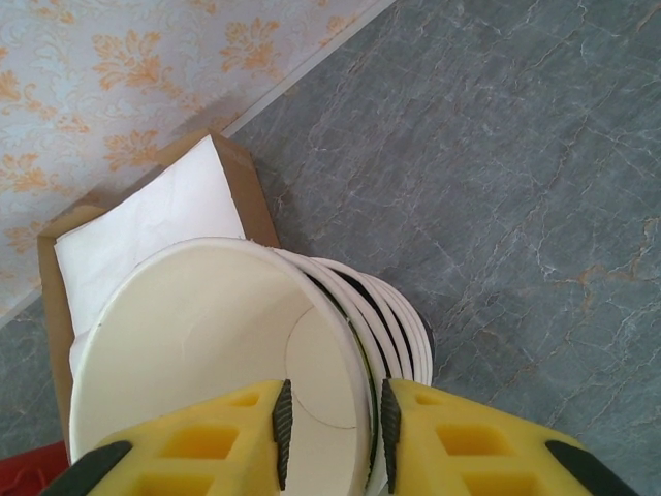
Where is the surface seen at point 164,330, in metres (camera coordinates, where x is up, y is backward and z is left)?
(-0.028, -0.132, 0.056)

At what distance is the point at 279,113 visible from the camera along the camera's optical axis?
1.183 ft

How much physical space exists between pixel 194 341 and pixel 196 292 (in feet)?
0.070

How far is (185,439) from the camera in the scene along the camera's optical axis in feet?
0.229

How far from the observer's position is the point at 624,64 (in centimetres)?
26.4

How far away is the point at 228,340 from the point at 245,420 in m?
0.086

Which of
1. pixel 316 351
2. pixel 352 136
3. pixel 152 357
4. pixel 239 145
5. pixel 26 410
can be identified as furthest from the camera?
pixel 26 410

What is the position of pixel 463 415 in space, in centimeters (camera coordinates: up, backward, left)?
(-3.1, -7.2, -2.3)

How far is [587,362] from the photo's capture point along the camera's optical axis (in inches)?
9.73

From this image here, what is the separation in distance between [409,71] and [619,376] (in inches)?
10.09

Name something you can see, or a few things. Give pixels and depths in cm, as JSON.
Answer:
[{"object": "top white paper cup", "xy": [207, 341], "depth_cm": 14.6}]

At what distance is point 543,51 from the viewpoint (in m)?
0.284

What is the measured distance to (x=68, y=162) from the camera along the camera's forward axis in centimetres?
34.8

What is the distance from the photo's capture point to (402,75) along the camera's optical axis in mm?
322

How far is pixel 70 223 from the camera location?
1.227 ft

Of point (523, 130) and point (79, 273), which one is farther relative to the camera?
point (79, 273)

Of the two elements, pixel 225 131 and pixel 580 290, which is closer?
pixel 580 290

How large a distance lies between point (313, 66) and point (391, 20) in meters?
0.079
